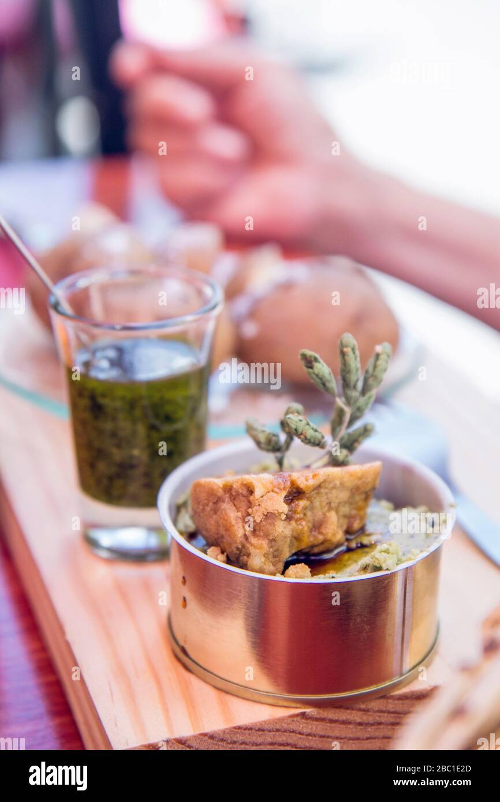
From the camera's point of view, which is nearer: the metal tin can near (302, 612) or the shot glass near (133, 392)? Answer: The metal tin can.
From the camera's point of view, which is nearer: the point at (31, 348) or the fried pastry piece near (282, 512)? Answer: The fried pastry piece near (282, 512).
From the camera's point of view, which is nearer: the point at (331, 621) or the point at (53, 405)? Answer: The point at (331, 621).
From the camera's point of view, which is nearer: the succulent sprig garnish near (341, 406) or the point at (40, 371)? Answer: The succulent sprig garnish near (341, 406).
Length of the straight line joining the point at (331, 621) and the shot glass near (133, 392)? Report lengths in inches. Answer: 4.6 inches.
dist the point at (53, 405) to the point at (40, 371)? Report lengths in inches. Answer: 1.7 inches.
